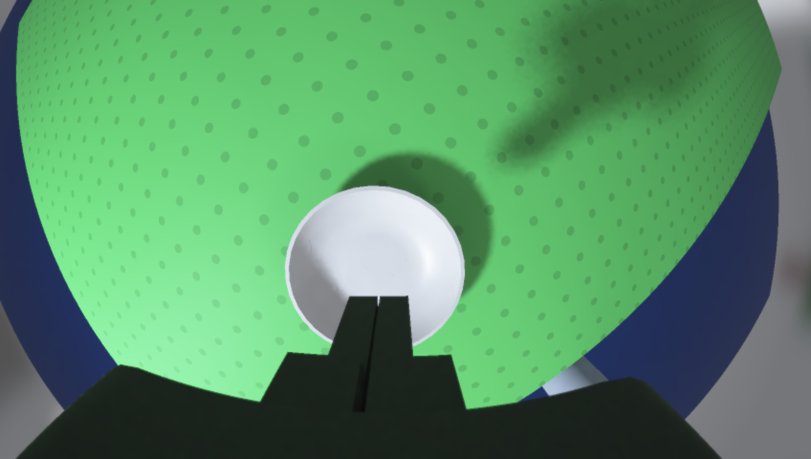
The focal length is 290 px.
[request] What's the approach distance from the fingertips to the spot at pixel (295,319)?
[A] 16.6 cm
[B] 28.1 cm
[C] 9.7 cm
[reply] [C]
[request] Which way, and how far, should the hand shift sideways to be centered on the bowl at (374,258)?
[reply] left 1.0 cm
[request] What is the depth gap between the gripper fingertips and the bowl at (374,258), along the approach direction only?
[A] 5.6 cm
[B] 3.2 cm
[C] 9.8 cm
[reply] [C]
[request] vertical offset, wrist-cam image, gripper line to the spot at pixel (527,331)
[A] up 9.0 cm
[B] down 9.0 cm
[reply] [B]
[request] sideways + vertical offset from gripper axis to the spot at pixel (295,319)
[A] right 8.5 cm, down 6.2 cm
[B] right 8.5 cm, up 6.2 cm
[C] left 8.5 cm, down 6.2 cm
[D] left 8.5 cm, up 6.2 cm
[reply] [C]
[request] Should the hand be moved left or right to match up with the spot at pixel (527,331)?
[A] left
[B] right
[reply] [B]
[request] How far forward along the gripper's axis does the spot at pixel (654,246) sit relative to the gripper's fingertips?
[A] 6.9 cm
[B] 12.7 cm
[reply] [B]
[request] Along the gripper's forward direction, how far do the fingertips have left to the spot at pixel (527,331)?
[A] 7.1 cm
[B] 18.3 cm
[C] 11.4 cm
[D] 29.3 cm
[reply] [C]
